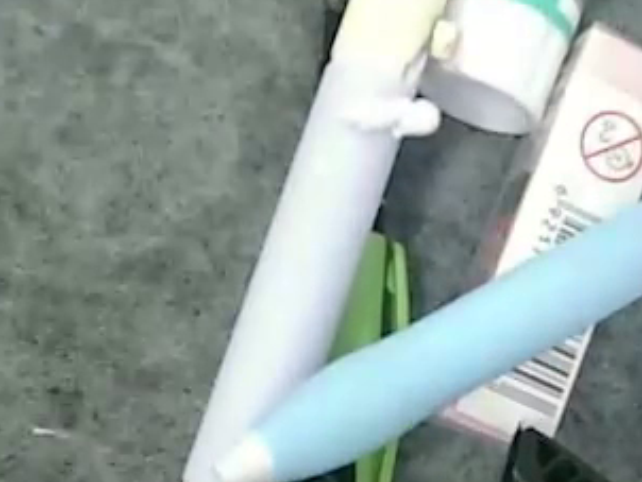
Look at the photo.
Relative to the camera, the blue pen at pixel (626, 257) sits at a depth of 11.8 centimeters.
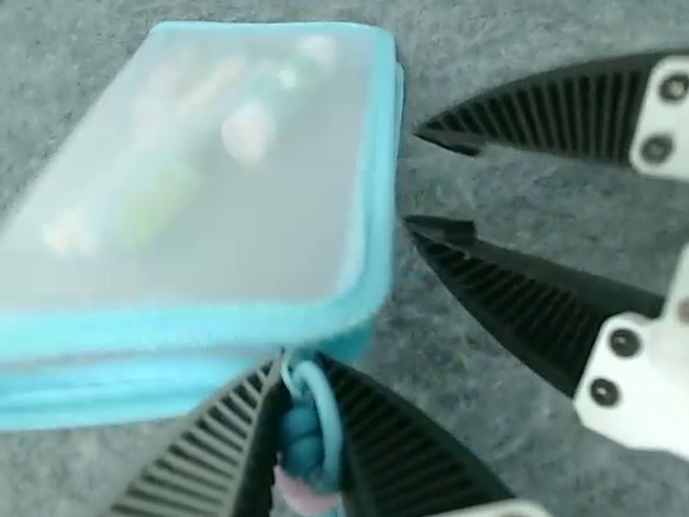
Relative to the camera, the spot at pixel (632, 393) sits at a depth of 10.7 centimeters.
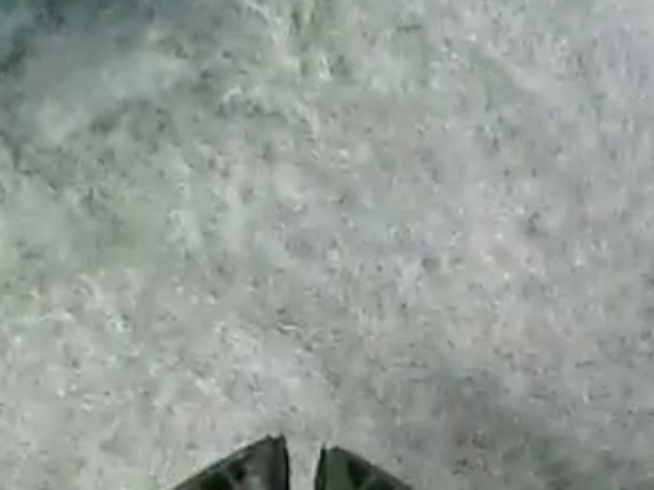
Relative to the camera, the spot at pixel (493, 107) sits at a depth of 18.3 centimeters.
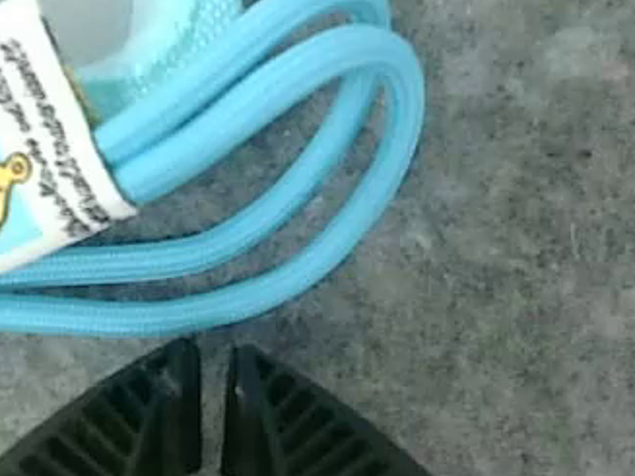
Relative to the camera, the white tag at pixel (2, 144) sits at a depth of 10.2 centimeters.
